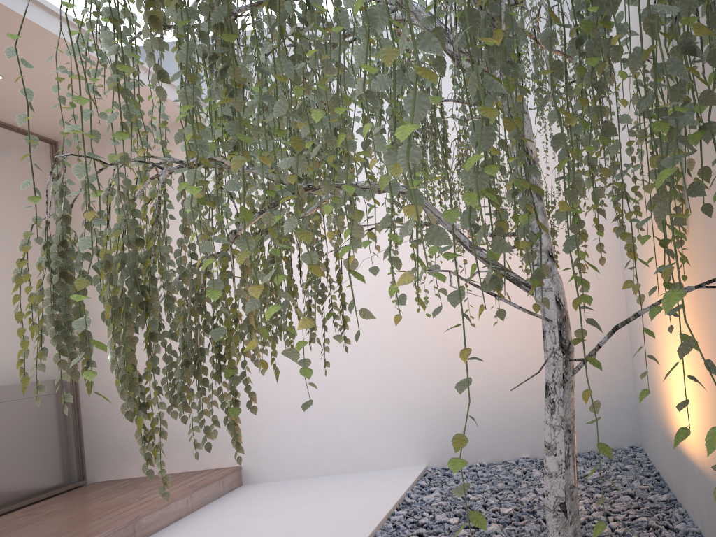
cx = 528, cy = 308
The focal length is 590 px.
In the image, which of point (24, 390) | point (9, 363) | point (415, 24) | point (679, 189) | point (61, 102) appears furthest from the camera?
point (9, 363)

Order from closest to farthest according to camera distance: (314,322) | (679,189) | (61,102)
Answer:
(314,322)
(61,102)
(679,189)

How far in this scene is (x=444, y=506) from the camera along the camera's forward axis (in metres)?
3.16

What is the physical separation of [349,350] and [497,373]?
105 cm

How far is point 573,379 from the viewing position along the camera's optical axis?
168 centimetres

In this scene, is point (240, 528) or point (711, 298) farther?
point (240, 528)

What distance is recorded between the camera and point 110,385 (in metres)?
4.19

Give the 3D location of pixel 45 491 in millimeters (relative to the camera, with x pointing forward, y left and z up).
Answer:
(3859, 3113, -1205)

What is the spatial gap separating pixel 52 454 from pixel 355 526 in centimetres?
253

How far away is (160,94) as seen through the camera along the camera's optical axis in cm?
93

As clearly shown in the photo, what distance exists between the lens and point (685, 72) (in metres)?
0.66

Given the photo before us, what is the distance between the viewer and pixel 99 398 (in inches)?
165

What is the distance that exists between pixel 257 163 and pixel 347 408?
2.19 meters

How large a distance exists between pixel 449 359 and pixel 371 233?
290cm

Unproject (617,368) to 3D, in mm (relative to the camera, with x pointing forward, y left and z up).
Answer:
(4026, -648, -410)

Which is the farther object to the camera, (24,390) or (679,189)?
(679,189)

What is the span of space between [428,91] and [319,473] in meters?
2.86

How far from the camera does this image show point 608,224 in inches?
159

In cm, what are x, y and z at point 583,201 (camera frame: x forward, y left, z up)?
(405, -40, 74)

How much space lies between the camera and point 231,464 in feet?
13.6

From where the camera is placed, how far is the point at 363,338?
4.11 metres

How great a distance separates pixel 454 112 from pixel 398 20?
2.26 metres

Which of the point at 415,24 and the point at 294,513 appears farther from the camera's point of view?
the point at 294,513
